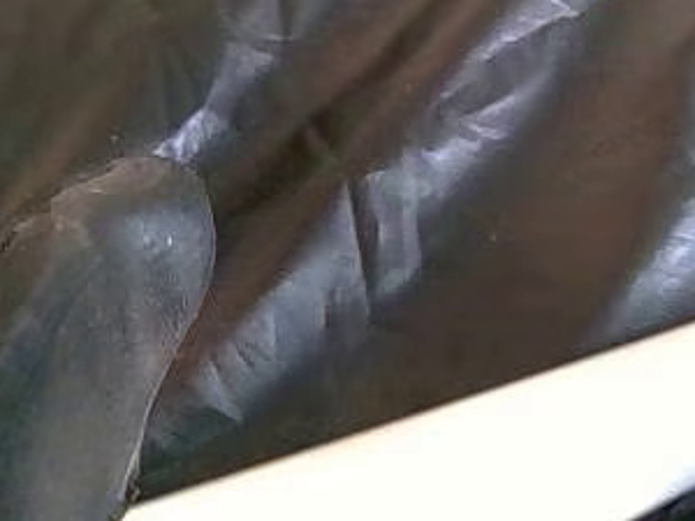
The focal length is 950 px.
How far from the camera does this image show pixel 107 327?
79 millimetres

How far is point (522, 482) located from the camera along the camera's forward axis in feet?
0.585

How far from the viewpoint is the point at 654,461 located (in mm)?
191

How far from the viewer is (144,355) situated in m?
0.090

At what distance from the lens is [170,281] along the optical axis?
9.6 cm

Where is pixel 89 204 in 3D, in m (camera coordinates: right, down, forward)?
(-0.022, -0.005, 0.082)

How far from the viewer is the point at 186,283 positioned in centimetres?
10.2

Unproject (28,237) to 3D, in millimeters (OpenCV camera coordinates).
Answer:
(-25, -2, 76)

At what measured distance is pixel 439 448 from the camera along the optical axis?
17.9cm

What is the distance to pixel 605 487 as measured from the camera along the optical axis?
0.609 feet

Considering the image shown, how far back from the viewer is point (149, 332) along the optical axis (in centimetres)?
9.1

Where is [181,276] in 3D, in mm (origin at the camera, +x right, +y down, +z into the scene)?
(-17, 1, 99)
